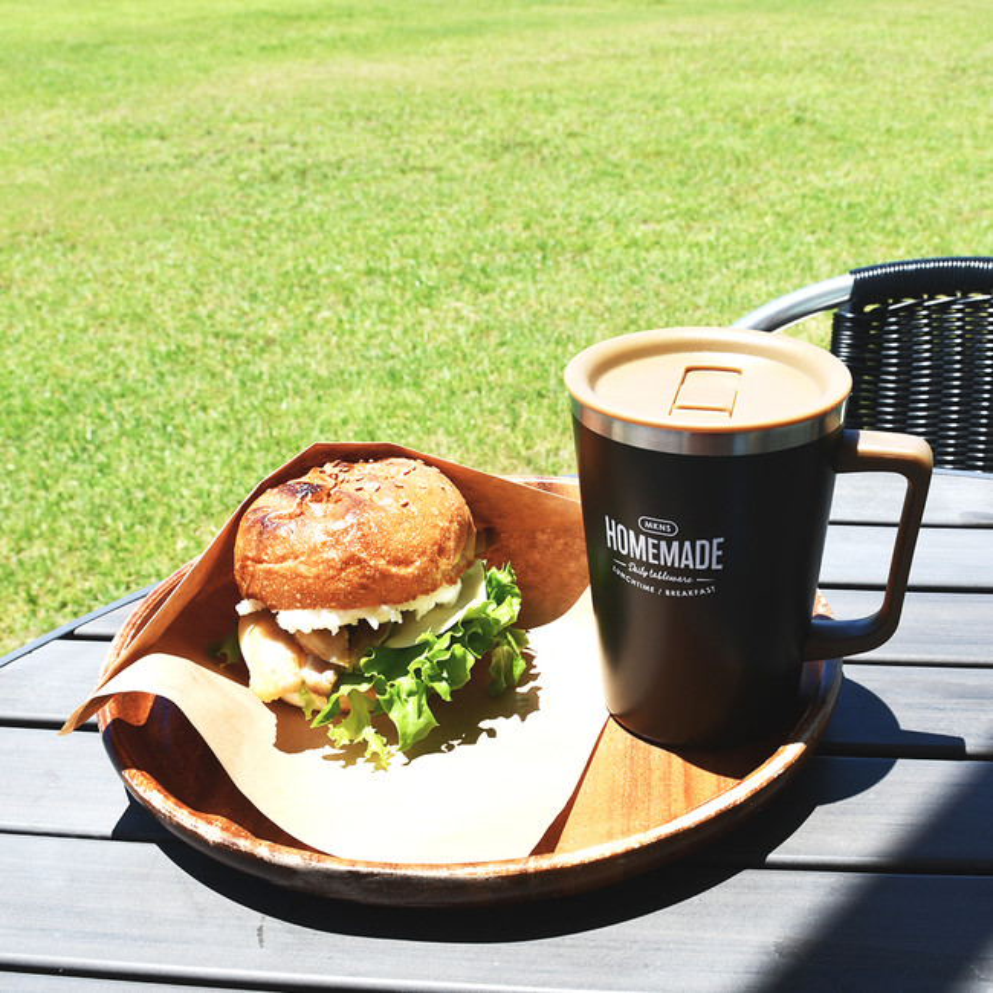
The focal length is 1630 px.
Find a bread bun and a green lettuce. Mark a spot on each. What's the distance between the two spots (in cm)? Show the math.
Bread bun: pixel (353, 538), depth ≈ 56.8 cm
Green lettuce: pixel (428, 672), depth ≈ 55.2 cm
Difference across the image ≈ 5.2 cm
Depth difference = 56.8 - 55.2 = 1.6 cm
Distance = √(difference across the image² + depth difference²) = √(5.2² + 1.6²) = 5.4 cm
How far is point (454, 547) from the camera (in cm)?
59.2
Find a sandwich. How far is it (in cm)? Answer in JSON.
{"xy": [371, 599], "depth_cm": 57.3}
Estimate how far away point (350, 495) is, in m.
0.58
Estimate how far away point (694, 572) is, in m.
0.49
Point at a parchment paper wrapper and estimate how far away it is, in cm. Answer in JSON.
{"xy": [475, 734], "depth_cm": 54.9}
